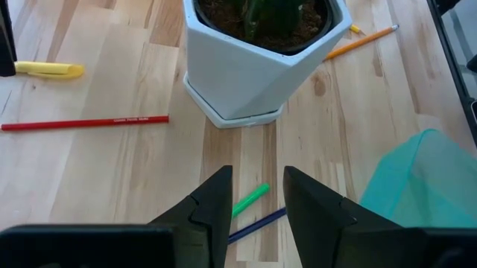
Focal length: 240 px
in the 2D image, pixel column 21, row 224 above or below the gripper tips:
Below.
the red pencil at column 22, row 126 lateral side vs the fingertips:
Left.
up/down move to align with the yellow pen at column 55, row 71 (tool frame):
3cm up.
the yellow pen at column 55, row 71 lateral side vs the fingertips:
Left.
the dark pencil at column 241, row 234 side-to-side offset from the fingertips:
1cm left.
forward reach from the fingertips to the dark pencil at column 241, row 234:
10cm.
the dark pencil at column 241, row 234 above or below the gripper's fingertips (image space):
Below.
